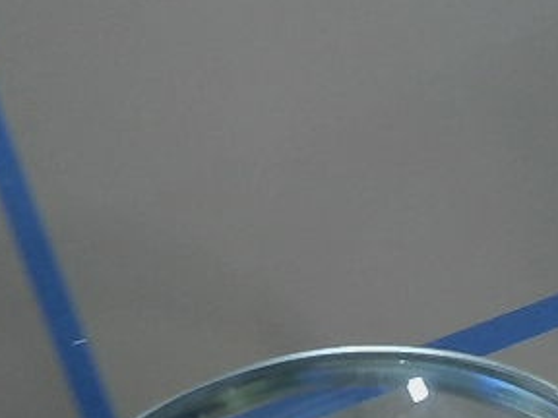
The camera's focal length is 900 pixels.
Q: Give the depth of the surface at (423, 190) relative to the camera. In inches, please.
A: 11.4in.
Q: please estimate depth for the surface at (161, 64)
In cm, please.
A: 30.0cm.
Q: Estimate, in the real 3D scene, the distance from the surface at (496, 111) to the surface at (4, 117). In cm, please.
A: 15.9cm.
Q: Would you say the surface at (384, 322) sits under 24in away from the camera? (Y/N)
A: Y.
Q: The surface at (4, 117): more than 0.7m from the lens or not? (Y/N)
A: N.
